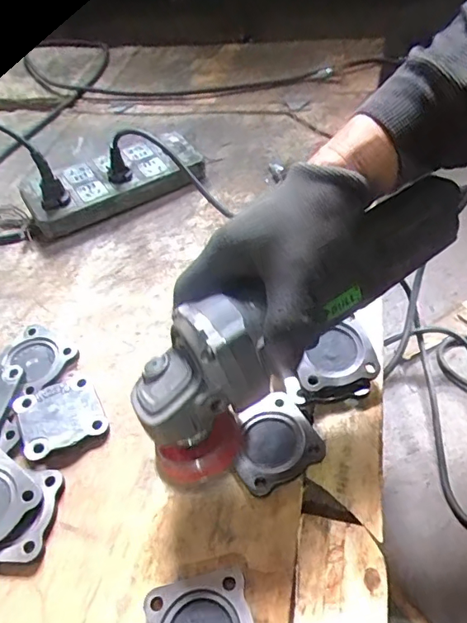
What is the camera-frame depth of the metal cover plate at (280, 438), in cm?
39.9
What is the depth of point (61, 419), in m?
0.426
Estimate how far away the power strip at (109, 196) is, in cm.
63.5
